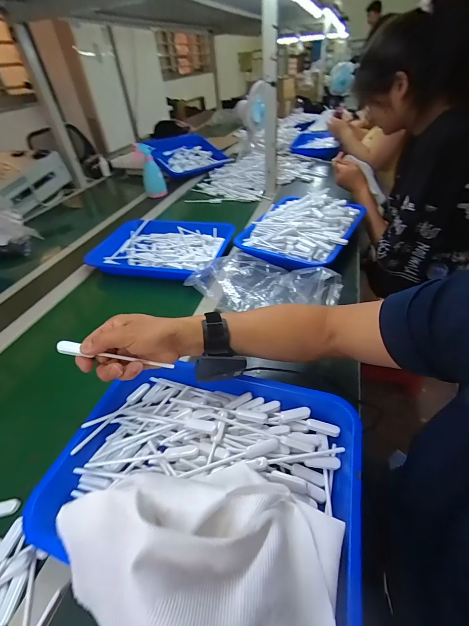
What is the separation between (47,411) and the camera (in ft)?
1.733

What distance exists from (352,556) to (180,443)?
23.5 cm

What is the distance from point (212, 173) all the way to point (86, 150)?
3.862ft

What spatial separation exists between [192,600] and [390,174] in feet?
5.446

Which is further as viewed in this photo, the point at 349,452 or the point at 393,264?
the point at 393,264

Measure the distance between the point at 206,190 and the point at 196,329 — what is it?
0.959 metres

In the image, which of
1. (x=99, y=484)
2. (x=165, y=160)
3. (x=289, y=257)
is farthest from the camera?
(x=165, y=160)

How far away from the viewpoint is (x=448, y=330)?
26.4cm

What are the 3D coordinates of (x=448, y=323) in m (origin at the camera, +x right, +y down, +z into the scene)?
(0.195, 0.010, 0.263)

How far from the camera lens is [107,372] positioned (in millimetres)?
356

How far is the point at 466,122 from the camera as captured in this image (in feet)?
2.314

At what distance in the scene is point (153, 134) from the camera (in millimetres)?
2102

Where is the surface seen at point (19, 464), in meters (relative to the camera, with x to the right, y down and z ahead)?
(-0.352, 0.247, 0.471)

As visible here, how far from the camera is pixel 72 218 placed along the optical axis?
1.255 metres

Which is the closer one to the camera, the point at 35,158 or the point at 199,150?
the point at 35,158

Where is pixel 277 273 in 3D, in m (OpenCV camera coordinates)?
(0.101, -0.093, 0.682)

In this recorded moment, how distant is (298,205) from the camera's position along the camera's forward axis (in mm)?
810

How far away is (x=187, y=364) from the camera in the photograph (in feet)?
1.558

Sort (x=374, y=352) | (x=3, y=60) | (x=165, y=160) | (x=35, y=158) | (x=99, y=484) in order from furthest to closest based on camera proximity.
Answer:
1. (x=3, y=60)
2. (x=165, y=160)
3. (x=35, y=158)
4. (x=99, y=484)
5. (x=374, y=352)

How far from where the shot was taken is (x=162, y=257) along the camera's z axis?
0.781 meters

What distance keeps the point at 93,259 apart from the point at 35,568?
0.638m

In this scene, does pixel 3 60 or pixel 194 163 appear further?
pixel 3 60

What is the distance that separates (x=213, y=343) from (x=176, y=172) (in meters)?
1.083
